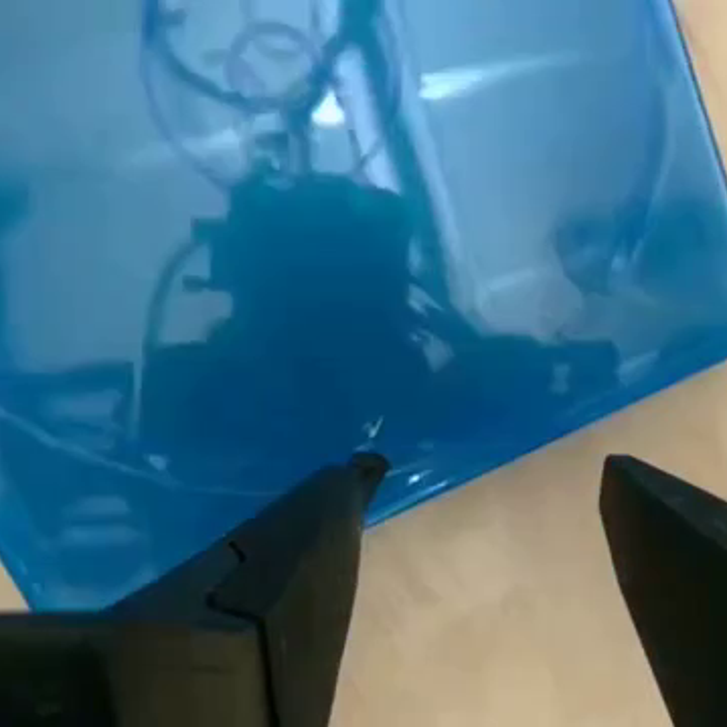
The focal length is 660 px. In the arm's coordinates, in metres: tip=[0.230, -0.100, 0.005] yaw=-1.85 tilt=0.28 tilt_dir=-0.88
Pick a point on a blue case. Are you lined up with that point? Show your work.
Blue case: at (235, 239)
Spot straight below the gripper: (467, 461)
Error right in the picture ≈ -0.039 m
Error up in the picture ≈ 0.040 m
Picture right, in the arm's axes = (cos(yaw), sin(yaw)) = (cos(-1.85), sin(-1.85)) = (-0.276, -0.961)
Picture up, in the arm's axes = (-sin(yaw), cos(yaw)) = (0.961, -0.276)
Move = error right × picture right + error up × picture up = -0.039 × (-0.276, -0.961) + 0.040 × (0.961, -0.276) = (0.049, 0.026) m
New position = tip + move = (0.230, -0.100) + (0.049, 0.026) = (0.279, -0.074) m
Length of the move = √(0.049² + 0.026²) = 0.055 m
Lined up (within 0.02 m)? 0.055 ≥ 0.02, so no
